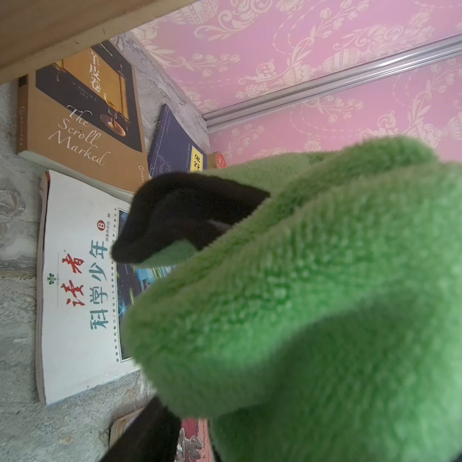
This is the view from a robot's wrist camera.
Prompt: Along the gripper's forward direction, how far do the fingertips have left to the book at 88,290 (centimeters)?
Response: 15.9 cm.

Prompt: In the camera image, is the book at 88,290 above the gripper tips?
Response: Yes.

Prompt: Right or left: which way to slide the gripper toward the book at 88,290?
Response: Left.

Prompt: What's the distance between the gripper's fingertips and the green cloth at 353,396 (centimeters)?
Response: 5.6 cm.

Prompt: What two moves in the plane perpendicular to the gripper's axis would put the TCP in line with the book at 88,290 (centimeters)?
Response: Left: 18.0 cm and down: 8.1 cm.

